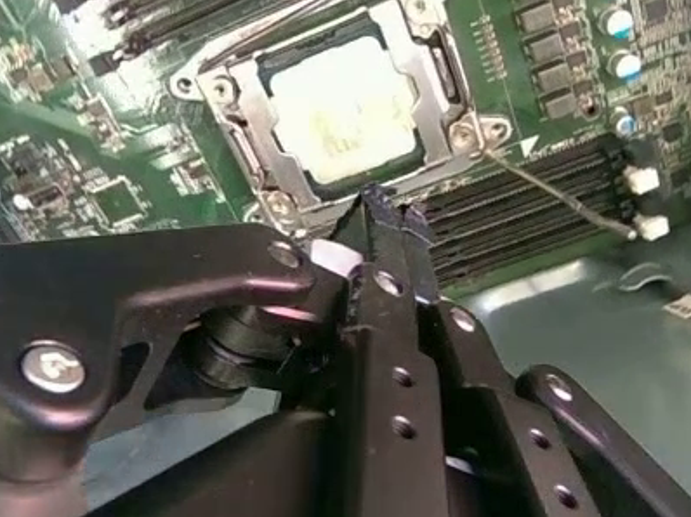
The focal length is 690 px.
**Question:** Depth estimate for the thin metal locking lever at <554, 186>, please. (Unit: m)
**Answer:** 0.252m

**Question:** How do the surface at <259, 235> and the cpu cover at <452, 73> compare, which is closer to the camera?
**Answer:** the surface at <259, 235>

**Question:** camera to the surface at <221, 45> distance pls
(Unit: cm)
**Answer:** 22.6cm

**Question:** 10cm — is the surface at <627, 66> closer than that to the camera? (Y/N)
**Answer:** N

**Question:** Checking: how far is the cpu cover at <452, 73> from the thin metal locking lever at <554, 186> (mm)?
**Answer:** 58mm

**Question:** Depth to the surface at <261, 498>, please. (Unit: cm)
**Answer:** 7.0cm

